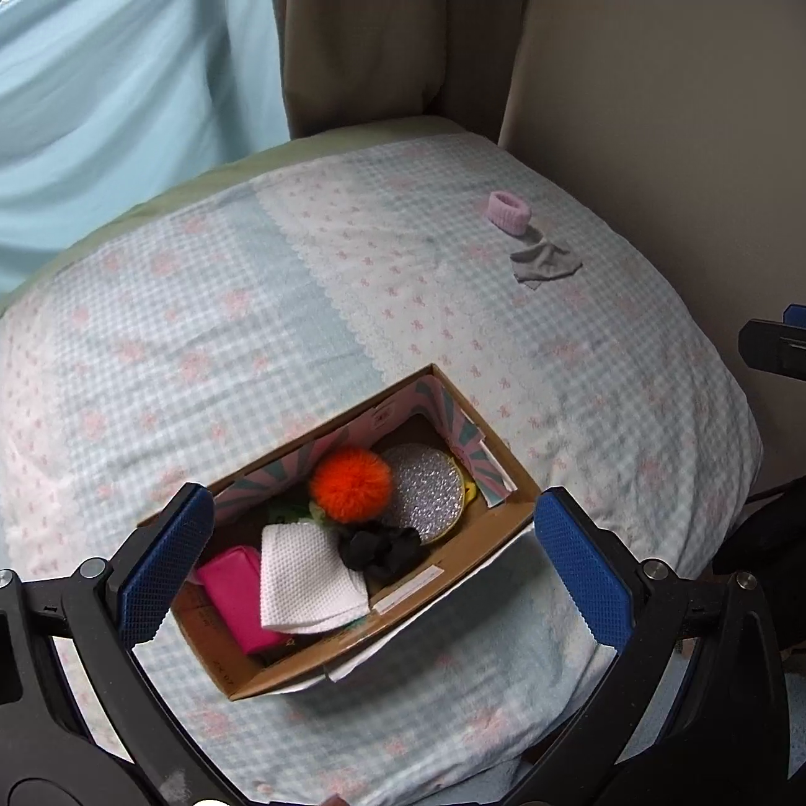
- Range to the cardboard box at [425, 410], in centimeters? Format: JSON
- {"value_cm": 40.7}
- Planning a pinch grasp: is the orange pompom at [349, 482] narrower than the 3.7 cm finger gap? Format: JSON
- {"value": false}
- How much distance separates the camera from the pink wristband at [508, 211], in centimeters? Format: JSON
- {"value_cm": 53.4}
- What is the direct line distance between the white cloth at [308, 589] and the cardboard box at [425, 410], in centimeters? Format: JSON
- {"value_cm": 21.9}
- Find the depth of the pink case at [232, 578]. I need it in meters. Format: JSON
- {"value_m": 0.294}
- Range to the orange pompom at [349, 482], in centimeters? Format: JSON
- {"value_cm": 32.1}
